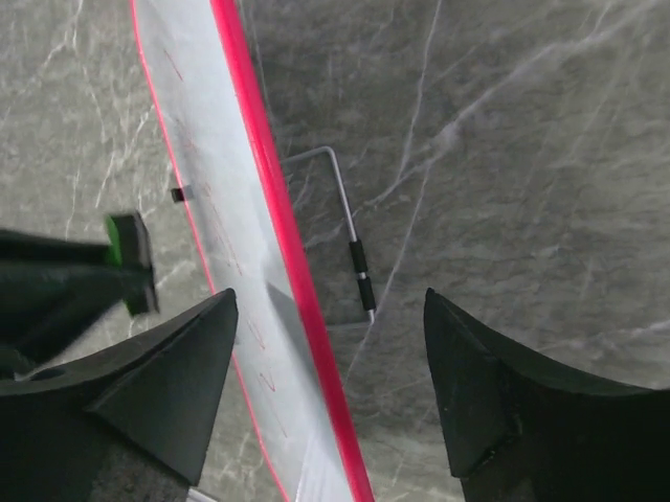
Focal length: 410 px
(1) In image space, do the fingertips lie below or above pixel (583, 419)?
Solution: The fingertips appear above pixel (583, 419) in the shot.
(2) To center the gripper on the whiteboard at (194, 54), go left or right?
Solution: From what I can see, left.
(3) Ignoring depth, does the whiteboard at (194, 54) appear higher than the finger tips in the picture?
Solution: Yes.
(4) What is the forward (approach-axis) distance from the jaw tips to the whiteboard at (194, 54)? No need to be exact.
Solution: The whiteboard at (194, 54): 7 cm.
